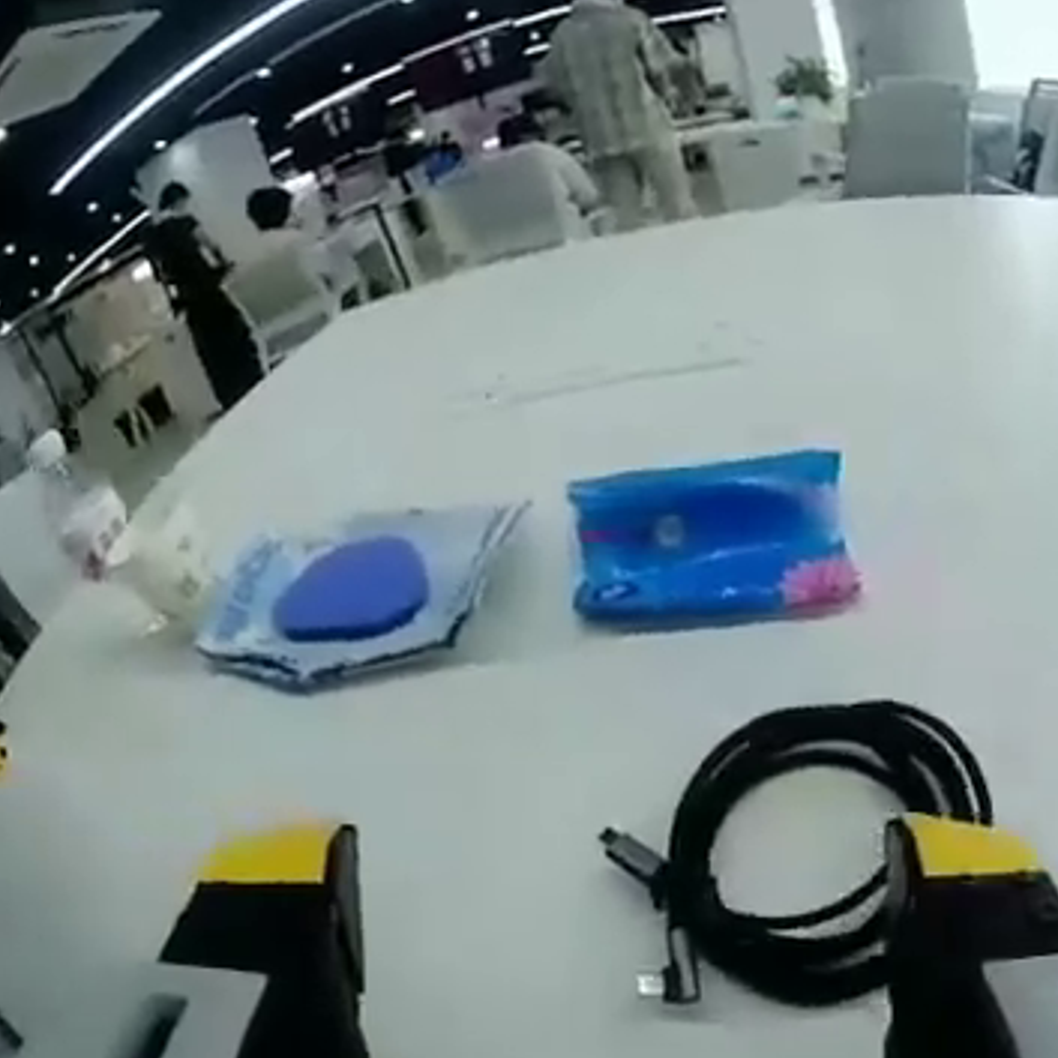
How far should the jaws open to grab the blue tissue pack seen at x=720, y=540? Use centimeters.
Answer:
7.1 centimeters
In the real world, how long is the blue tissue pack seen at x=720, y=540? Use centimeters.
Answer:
11.8 centimeters
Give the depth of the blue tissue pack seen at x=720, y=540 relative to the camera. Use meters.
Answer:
0.286 meters
